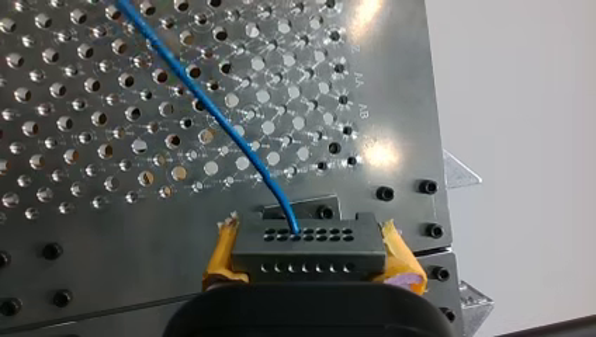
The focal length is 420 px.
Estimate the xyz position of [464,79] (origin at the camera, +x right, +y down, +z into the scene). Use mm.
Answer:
(116, -71, 299)

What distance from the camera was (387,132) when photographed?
0.910 feet

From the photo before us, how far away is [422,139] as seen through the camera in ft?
0.920

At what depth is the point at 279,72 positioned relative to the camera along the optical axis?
0.266 m

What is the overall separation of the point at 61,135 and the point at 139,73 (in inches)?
2.35

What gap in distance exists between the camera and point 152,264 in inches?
10.53

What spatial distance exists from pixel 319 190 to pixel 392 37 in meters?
0.109

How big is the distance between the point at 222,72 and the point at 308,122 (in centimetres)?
6.2

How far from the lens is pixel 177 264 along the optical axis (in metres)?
0.269

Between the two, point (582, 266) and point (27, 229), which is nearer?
point (27, 229)

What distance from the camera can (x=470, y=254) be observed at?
1.075 ft

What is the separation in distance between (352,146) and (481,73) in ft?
0.363

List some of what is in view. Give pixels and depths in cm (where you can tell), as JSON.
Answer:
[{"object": "black connector", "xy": [309, 245], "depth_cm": 11.1}, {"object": "blue cable", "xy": [211, 111]}]

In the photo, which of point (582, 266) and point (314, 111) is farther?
point (582, 266)

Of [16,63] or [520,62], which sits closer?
[16,63]

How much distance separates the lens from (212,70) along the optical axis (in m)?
0.261

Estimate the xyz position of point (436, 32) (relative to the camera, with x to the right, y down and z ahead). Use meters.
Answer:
(0.093, -0.101, 0.290)

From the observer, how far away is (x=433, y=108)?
0.917 feet
